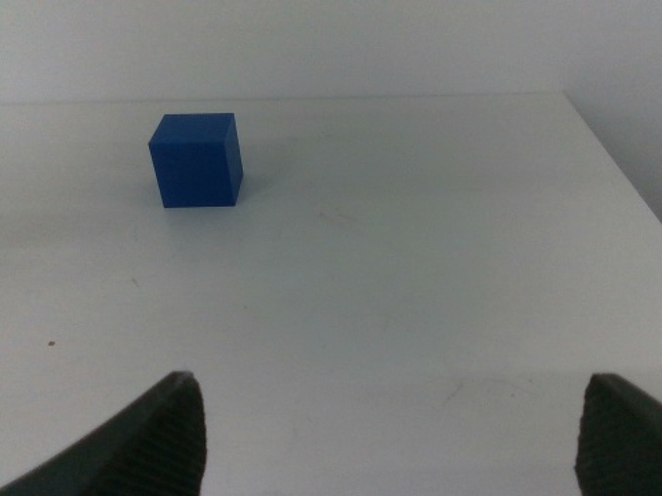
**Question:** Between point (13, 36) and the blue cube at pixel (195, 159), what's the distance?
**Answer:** Around 30.0 centimeters, point to point.

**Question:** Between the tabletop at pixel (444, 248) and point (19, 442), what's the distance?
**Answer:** Around 26.2 centimeters, point to point.

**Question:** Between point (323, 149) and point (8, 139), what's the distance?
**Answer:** Around 27.7 centimeters, point to point.

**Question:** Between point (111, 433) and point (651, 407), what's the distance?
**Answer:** Around 8.3 centimeters, point to point.

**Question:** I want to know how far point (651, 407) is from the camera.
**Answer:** The camera is 9.9 centimeters from point (651, 407).

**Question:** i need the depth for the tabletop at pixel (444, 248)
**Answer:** Close to 41.1 centimeters.

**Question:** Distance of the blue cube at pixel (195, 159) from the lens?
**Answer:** Roughly 43.8 centimeters.

